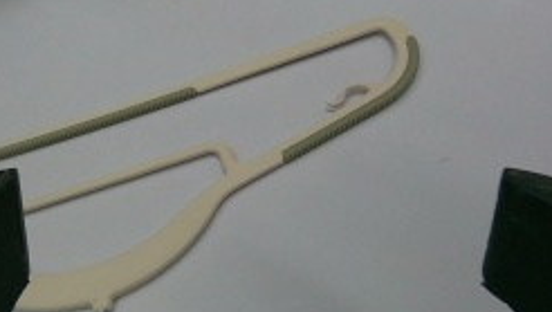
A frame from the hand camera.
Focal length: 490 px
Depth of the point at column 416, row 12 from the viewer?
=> ~0.33 metres
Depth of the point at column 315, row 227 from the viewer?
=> ~0.22 metres
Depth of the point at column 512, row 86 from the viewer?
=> ~0.27 metres
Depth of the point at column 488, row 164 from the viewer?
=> ~0.24 metres
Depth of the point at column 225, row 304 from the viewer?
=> ~0.20 metres
